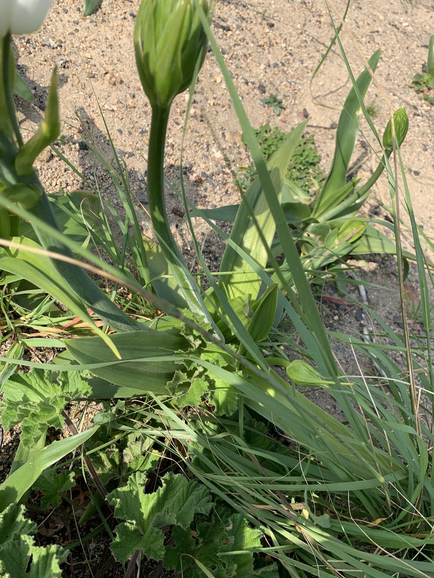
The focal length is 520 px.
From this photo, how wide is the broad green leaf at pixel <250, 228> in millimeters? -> 40mm.
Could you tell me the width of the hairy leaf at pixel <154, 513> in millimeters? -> 81mm.
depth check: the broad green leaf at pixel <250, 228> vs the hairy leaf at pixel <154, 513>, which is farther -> The broad green leaf.
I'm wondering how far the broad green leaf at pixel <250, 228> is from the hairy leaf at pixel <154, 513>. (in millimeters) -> 268mm.
